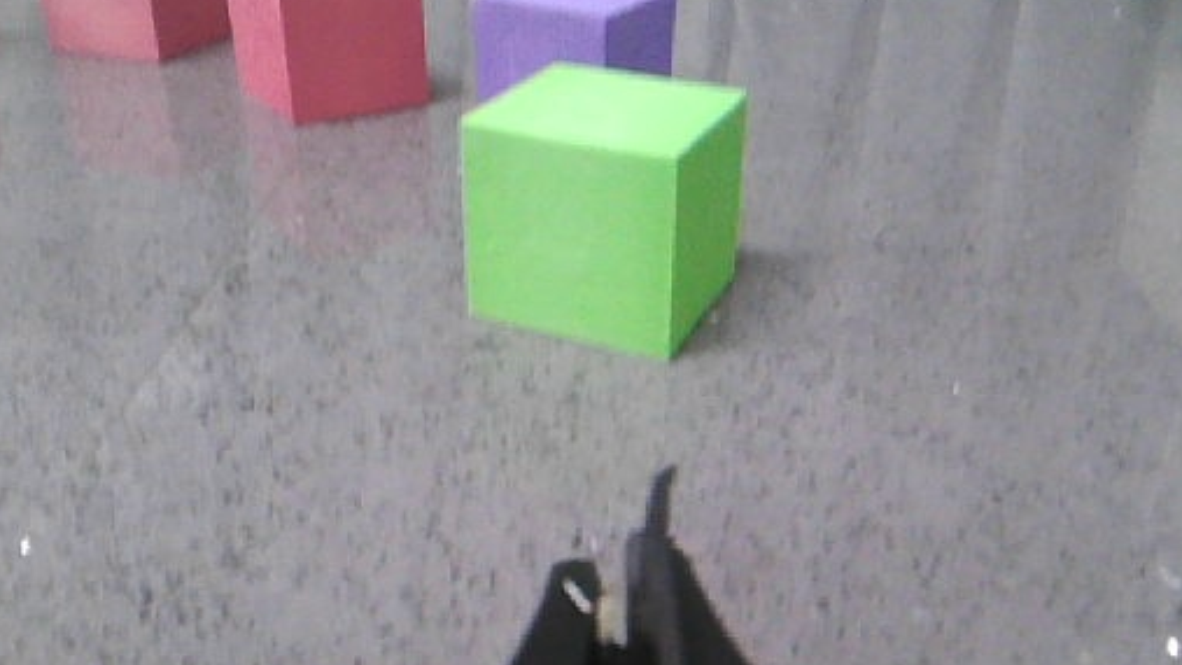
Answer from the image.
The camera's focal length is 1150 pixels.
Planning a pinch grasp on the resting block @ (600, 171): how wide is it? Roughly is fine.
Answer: 8 centimeters
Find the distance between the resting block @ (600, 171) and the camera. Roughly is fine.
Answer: 29 centimeters
